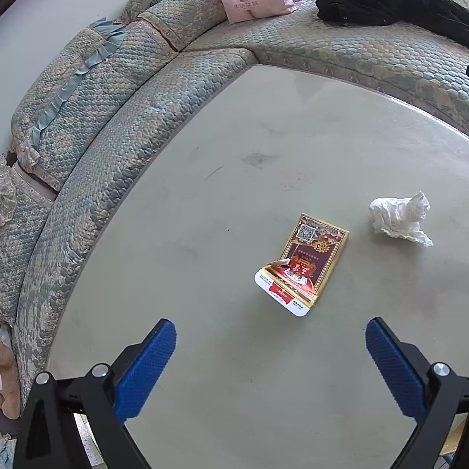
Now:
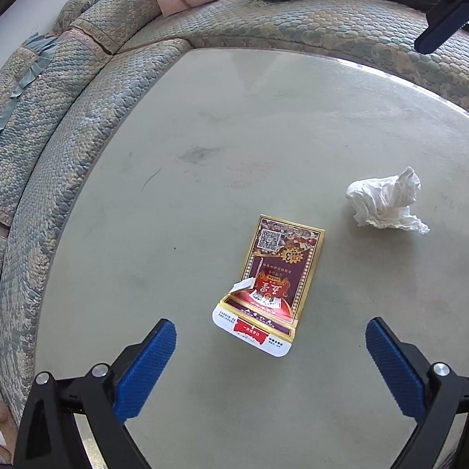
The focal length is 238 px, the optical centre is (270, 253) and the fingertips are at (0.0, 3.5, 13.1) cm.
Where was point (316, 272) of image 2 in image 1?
[337, 263]
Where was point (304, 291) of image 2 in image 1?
[326, 275]
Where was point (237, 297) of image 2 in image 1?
[274, 269]
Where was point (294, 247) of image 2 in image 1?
[323, 241]
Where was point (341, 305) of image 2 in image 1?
[354, 293]
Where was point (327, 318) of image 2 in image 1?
[341, 300]
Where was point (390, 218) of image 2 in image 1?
[402, 230]
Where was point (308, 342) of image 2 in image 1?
[323, 316]
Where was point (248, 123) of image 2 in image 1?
[301, 139]
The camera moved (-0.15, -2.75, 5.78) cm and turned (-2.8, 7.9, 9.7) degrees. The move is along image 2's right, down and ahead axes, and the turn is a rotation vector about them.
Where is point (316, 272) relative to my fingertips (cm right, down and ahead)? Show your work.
Match in image 1: (337, 263)
Lens distortion: small
Corrected for the turn = (337, 263) rotated by (2.8, -7.9, -9.7) degrees = (303, 243)
Parallax in y = 243 - 272 = -29 px
Pixels from centre = 243 - 253 = -10 px
Depth = (focal length × move down - pixels from centre × move ahead) / parallax = (238 × (-2.75) - (-10) × 5.78) / (-29) = (-654.5 - (-57.8)) / (-29) = -596.7 / (-29) = 20.6 cm
Right of the camera = (x - centre x) × depth / focal length = (316 - 270) × 20.6 / 238 = 4.0 cm
Down from the camera = (y - centre y) × depth / focal length = (272 - 253) × 20.6 / 238 = 1.6 cm
Offset = (right, down, depth) - fingertips = (4.0, 1.6, 20.6) - (0.0, 3.5, 13.1) = (4.0, -1.9, 7.5) cm
Is that point where the fingertips would close? no
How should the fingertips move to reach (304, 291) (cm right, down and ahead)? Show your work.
Match in image 1: (326, 275)
Lens distortion: small
Corrected for the turn = (326, 275) rotated by (2.8, -7.9, -9.7) degrees = (294, 256)
Parallax in y = 256 - 291 = -35 px
Pixels from centre = 256 - 253 = 3 px
Depth = (focal length × move down - pixels from centre × move ahead) / parallax = (238 × (-2.75) - 3 × 5.78) / (-35) = (-654.5 - 17.34) / (-35) = -671.84 / (-35) = 19.2 cm
Right of the camera ≈ 2.9 cm
Down from the camera ≈ 3.1 cm
Offset = (right, down, depth) - fingertips = (2.9, 3.1, 19.2) - (0.0, 3.5, 13.1) = (2.9, -0.4, 6.1) cm
Is that point where the fingertips would close? no
